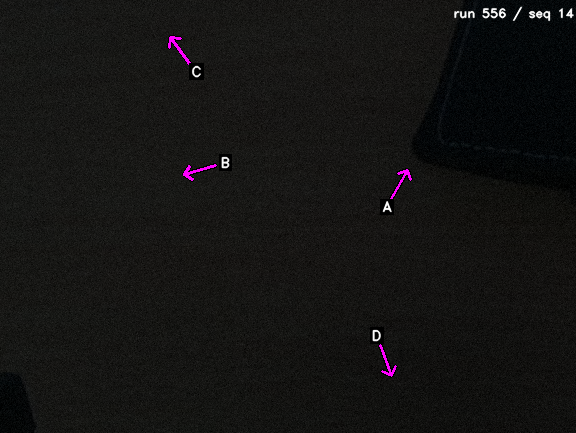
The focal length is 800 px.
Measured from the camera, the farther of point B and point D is point B.
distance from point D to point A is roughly 2in
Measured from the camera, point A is 8in away.
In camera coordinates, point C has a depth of 10in.
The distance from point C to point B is 2in.
